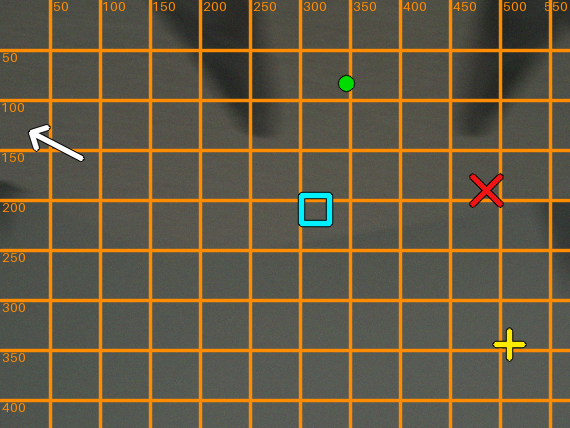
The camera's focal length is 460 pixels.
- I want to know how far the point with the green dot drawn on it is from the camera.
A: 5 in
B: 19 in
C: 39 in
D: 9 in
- D
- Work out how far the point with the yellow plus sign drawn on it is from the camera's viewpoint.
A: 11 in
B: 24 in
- B
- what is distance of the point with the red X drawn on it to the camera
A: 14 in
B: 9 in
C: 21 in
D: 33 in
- A
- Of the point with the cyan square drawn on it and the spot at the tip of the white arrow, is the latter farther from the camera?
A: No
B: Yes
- A
